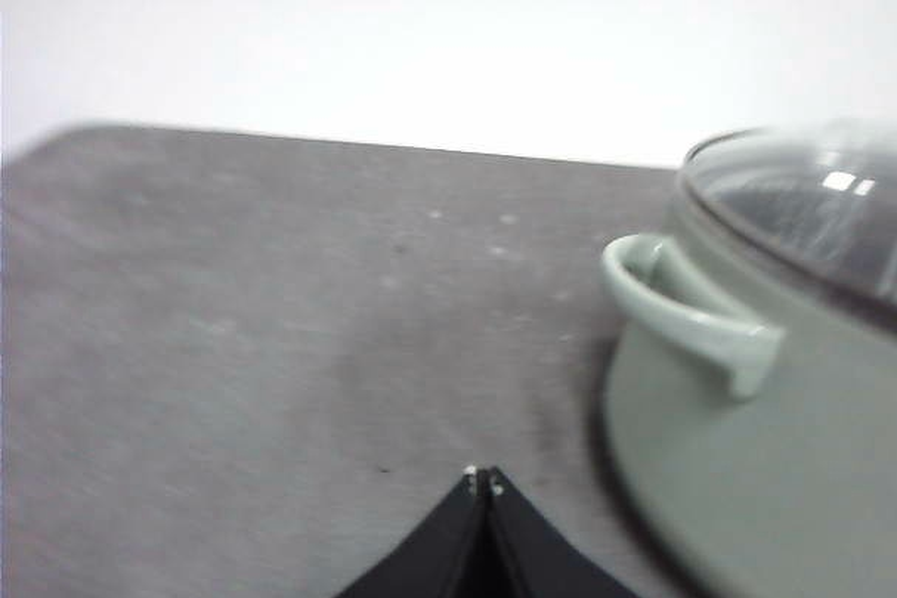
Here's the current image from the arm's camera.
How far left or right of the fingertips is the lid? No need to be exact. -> 18 centimetres right
